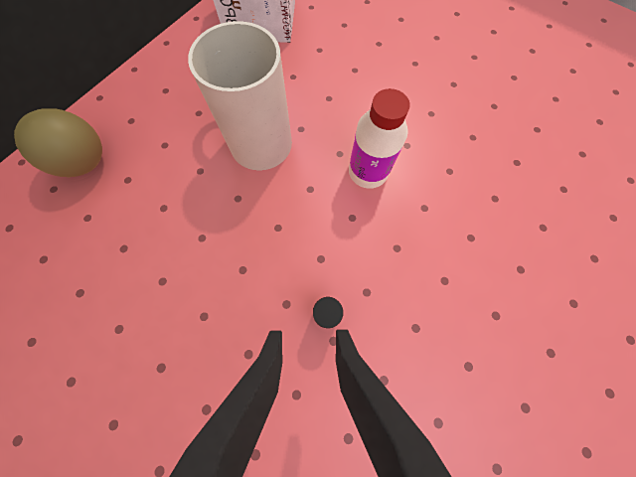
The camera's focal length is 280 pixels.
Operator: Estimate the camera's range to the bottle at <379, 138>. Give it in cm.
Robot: Roughly 24.1 cm.
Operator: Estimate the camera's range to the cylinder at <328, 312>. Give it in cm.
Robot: Roughly 22.8 cm.
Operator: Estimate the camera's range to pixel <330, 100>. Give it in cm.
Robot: Roughly 35.1 cm.
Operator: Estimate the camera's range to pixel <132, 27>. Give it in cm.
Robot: Roughly 62.4 cm.
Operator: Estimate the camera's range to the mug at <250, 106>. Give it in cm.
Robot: Roughly 23.1 cm.
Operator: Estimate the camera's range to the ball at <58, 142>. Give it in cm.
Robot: Roughly 26.5 cm.
